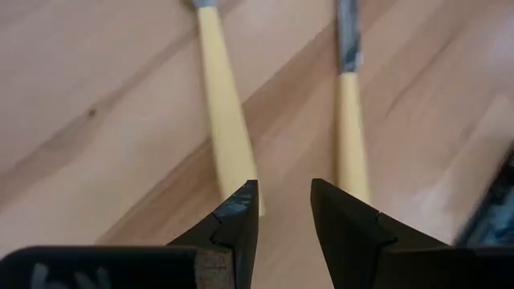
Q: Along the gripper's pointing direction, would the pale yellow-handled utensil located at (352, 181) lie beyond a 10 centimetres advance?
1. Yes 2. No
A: 2
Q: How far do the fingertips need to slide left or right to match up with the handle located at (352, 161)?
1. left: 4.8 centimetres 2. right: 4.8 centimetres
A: 2
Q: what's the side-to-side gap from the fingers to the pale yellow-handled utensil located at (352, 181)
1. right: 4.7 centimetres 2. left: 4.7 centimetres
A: 1
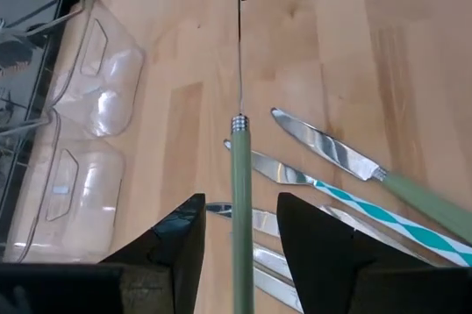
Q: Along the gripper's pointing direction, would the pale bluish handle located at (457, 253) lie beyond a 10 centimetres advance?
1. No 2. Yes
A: 1
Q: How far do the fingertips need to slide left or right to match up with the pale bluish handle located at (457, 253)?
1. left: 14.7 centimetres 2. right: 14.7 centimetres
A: 2
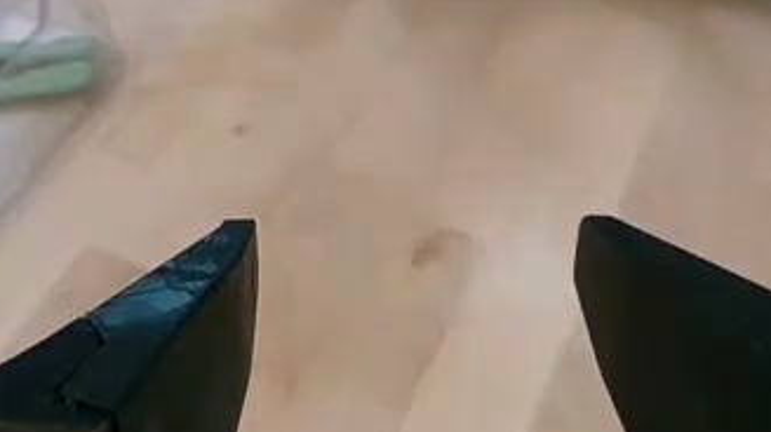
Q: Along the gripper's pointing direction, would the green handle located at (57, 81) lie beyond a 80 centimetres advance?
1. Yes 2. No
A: 2
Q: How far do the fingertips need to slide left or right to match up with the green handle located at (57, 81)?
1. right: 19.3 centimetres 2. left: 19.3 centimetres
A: 2
